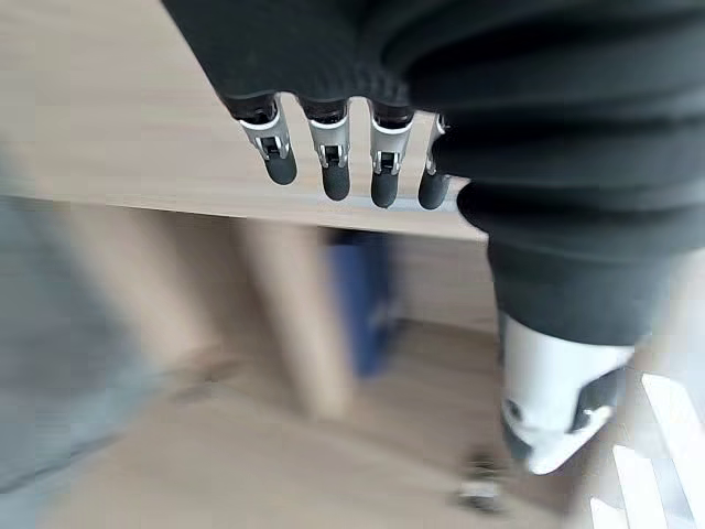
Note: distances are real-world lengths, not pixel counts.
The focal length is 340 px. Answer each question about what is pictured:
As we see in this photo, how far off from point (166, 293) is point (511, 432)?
2.431 feet

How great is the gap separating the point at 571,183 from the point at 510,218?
0.44 inches

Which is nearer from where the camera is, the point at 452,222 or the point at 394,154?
the point at 394,154

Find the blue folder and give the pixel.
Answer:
(364,299)

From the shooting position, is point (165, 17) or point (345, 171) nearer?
point (345, 171)

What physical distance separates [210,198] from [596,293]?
0.420 meters

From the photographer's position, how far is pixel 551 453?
0.266 ft

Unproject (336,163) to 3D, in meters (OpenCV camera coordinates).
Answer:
(-0.012, -0.059, 0.170)

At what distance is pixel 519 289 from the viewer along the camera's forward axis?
0.063 meters

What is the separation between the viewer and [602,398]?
0.069 metres

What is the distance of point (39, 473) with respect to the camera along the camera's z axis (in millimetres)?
590

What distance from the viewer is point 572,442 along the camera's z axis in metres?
0.078

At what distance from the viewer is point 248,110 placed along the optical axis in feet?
0.377

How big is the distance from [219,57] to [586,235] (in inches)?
3.05

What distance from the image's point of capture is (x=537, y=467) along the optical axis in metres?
0.086

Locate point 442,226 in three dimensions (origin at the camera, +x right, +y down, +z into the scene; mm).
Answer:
(70, -49, 297)

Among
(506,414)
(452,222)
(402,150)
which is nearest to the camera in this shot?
(506,414)

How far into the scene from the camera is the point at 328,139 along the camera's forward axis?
0.495 ft
